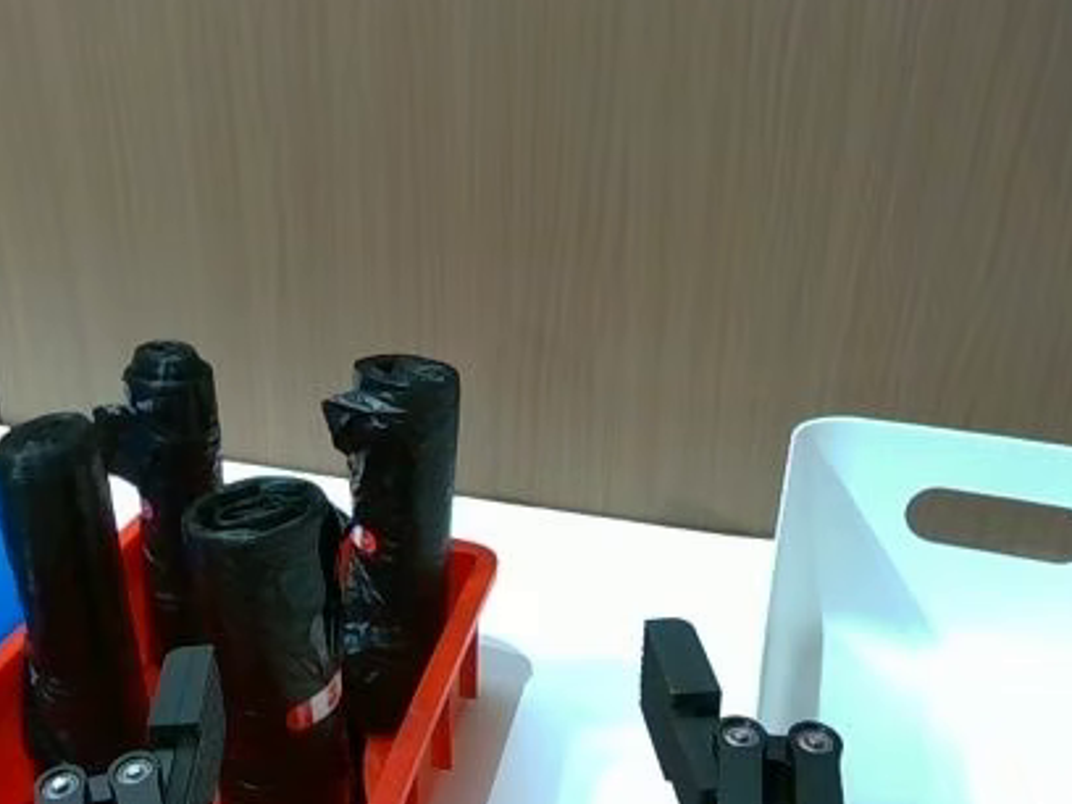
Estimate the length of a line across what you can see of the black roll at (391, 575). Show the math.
Actual span ≈ 16.5 cm
Endpoints: (391, 356), (391, 729)
Span in pixels = 729 − 356 = 373 px
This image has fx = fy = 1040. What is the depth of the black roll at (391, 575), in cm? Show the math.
Depth = focal length × actual span ÷ span in pixels = 1040 × 16.5 ÷ 373 = 46.0 cm
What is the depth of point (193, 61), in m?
0.62
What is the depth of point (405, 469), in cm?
42.4
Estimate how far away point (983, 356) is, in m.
0.54
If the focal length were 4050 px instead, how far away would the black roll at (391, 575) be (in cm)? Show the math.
Depth = focal length × actual span ÷ span in pixels = 4050 × 16.5 ÷ 373 = 179.2 cm
